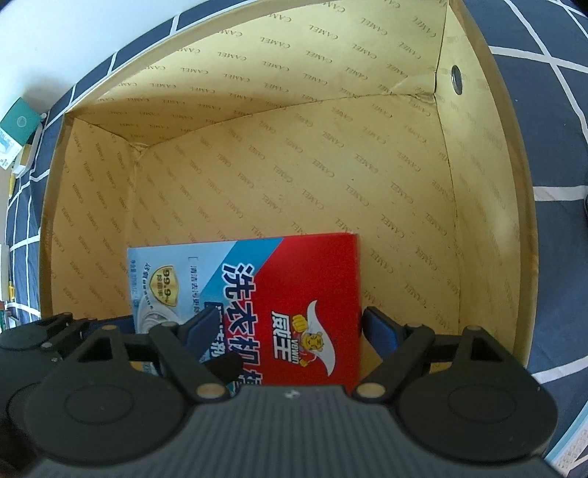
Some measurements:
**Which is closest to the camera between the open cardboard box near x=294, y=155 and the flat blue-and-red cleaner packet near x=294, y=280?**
The flat blue-and-red cleaner packet.

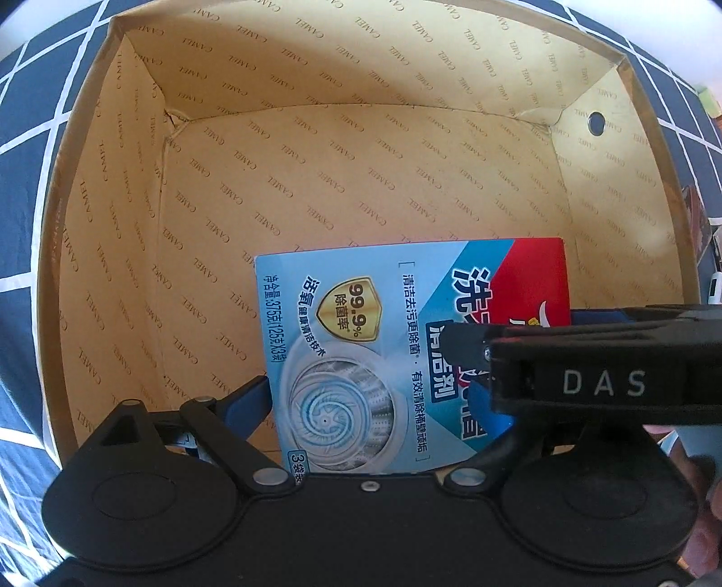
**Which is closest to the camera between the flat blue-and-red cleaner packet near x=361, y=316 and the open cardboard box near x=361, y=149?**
The flat blue-and-red cleaner packet.

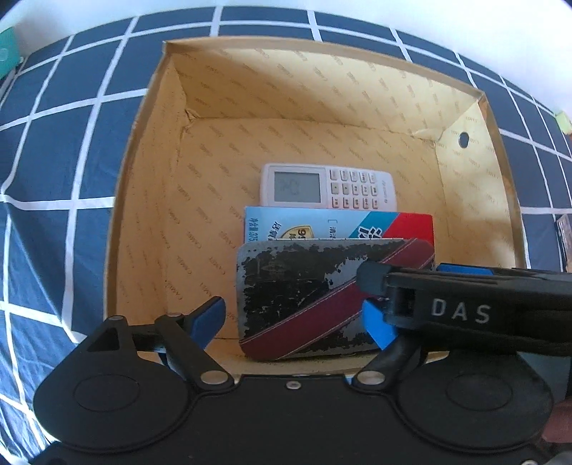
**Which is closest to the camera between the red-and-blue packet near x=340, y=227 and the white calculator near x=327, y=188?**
The red-and-blue packet.

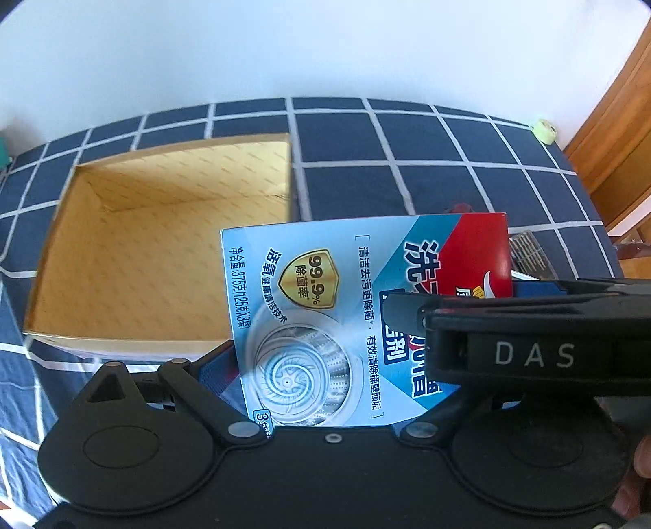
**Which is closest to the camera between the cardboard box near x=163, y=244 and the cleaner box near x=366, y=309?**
The cleaner box.

